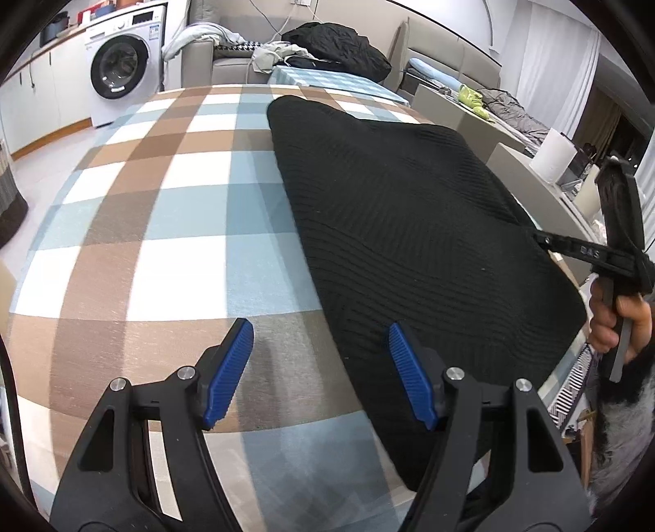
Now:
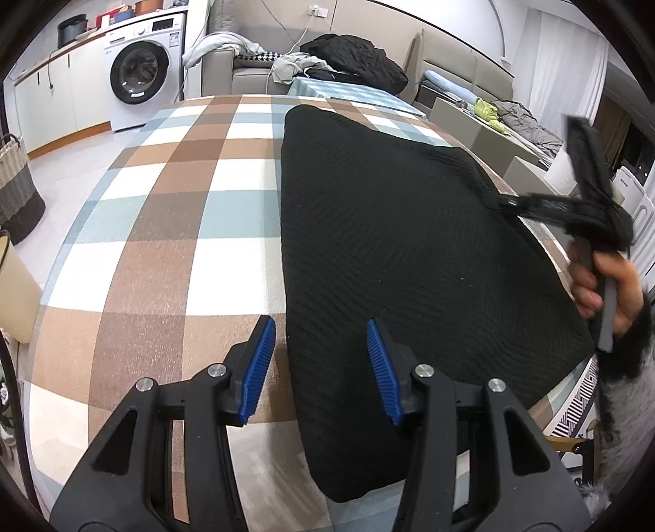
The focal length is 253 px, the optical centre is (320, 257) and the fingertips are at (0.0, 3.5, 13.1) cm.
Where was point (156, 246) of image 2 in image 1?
[108, 250]
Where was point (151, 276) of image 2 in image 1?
[103, 280]
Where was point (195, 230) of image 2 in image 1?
[145, 231]
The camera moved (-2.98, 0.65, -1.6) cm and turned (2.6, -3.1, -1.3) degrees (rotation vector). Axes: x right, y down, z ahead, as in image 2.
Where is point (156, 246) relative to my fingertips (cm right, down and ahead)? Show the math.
In image 1: (108, 250)
Lens distortion: too large to triangulate
Depth by eye ≈ 17.9 cm
Right of the camera ≈ -13.7 cm
Down from the camera ≈ -0.9 cm
Offset = (right, down, depth) - fingertips = (-13.7, -0.9, 17.9) - (0.0, 3.5, 13.1) = (-13.7, -4.4, 4.8) cm
Between the fingers? no
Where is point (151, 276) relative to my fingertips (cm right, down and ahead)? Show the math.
In image 1: (103, 280)
Lens distortion: too large to triangulate
Depth by eye ≈ 16.1 cm
Right of the camera ≈ -12.9 cm
Down from the camera ≈ 1.4 cm
Offset = (right, down, depth) - fingertips = (-12.9, 1.4, 16.1) - (0.0, 3.5, 13.1) = (-12.9, -2.1, 3.0) cm
Between the fingers? no
